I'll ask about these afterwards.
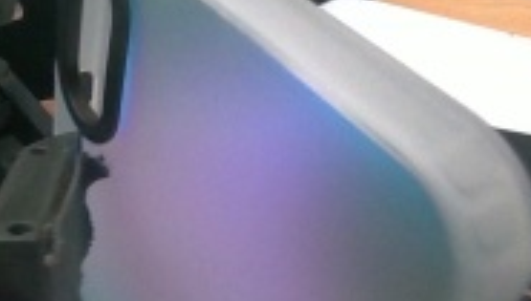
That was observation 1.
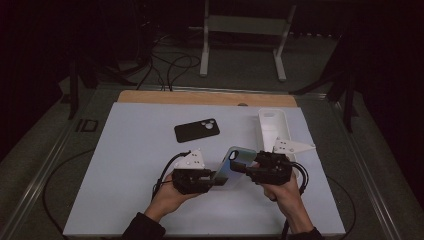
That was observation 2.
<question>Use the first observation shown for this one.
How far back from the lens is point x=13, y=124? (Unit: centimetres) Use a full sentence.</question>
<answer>The depth of point x=13, y=124 is 19.3 cm.</answer>
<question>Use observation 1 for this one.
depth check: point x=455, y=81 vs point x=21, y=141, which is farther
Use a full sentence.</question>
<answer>Of point x=455, y=81 and point x=21, y=141, the one sitting further away is point x=455, y=81.</answer>
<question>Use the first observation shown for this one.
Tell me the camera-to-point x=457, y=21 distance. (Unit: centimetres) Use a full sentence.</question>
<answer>Measured from the camera, point x=457, y=21 is 58.2 cm away.</answer>
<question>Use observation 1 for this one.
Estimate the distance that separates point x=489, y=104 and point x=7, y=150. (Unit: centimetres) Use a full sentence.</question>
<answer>The segment joining point x=489, y=104 and point x=7, y=150 has a length of 36.0 cm.</answer>
